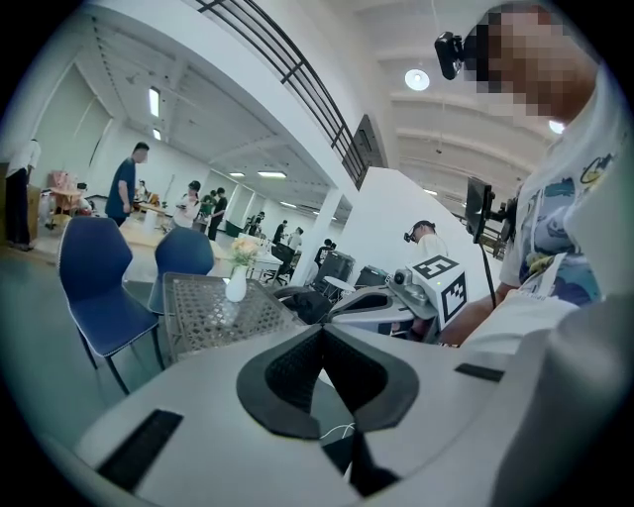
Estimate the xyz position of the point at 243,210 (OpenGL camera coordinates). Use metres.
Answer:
(-3.317, 1.779, -5.912)

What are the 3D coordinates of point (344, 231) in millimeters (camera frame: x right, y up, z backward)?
(645, 550, -3962)

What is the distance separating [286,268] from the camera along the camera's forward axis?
138.73 inches

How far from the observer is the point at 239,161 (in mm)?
4221

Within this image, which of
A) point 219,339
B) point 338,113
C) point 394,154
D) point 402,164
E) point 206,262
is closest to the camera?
point 219,339

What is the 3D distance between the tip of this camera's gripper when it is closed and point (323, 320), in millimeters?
1126

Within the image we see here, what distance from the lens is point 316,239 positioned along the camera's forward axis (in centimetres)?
330.4

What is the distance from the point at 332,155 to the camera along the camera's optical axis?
2.606 m

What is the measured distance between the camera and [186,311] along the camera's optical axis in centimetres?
48.2

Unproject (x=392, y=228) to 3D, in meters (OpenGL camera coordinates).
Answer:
(1.760, 0.569, -3.405)

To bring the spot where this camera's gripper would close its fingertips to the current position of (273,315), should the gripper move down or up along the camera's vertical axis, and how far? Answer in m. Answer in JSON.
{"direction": "down", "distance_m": 0.305}

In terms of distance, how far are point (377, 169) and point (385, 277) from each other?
3094 mm

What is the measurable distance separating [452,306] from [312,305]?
1183 mm

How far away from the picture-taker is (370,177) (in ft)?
12.581

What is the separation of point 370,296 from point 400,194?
4054 millimetres

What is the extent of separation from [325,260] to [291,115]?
2755 millimetres

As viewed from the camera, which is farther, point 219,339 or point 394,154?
point 394,154

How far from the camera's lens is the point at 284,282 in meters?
4.113

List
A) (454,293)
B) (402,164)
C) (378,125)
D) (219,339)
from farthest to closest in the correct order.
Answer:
(402,164) → (378,125) → (219,339) → (454,293)

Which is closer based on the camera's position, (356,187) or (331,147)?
(331,147)

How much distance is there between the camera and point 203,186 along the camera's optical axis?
483.3cm

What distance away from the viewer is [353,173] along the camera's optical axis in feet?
12.203

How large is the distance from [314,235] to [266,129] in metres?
2.355

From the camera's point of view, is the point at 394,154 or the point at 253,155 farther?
the point at 394,154

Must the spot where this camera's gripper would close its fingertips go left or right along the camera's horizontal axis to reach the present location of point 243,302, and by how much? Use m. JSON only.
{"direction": "left", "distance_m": 0.441}

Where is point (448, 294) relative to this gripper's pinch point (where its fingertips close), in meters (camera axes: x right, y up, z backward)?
(0.147, 0.001, -0.035)

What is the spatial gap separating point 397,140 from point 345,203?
392.1 cm
